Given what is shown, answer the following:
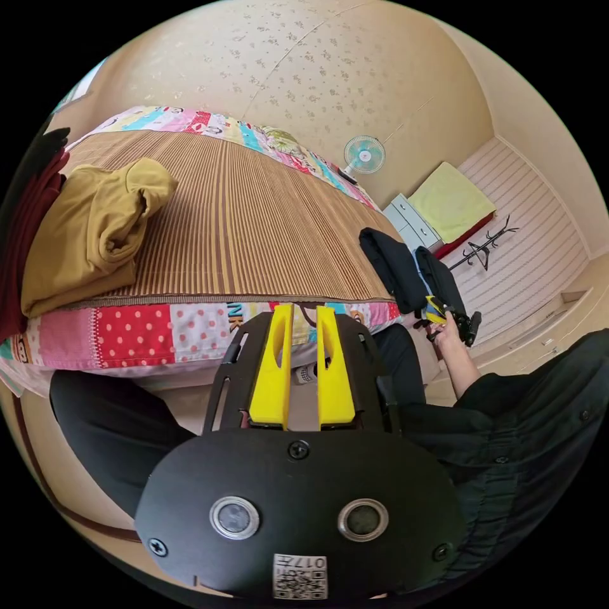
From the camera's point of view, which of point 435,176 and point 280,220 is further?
point 435,176

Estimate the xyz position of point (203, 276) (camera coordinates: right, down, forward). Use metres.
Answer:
(-0.266, -0.090, 0.400)

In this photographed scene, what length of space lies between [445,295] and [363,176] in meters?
2.50

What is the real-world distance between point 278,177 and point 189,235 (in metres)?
0.82

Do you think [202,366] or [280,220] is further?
[280,220]

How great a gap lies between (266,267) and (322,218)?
2.026 ft

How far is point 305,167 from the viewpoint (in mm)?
1361

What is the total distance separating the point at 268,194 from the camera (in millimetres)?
762

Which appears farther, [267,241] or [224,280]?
[267,241]

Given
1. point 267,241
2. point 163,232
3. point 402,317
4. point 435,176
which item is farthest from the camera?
point 435,176

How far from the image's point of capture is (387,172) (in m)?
2.35

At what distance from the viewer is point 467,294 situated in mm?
2685

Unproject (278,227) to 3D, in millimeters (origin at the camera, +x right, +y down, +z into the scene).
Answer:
(-124, -342, 670)

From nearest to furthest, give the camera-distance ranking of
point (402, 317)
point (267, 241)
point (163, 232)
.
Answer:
point (163, 232) → point (267, 241) → point (402, 317)

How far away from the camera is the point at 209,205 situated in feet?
1.68

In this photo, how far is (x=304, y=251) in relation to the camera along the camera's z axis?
69.5cm

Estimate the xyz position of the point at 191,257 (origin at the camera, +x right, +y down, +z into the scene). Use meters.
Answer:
(-0.309, -0.145, 0.401)

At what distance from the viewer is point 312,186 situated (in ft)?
3.83

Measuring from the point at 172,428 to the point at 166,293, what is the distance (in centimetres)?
31.5

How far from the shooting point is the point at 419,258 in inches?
43.84

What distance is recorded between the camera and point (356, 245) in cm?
103.3

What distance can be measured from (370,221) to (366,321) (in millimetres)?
1226

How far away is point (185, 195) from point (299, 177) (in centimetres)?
95.1
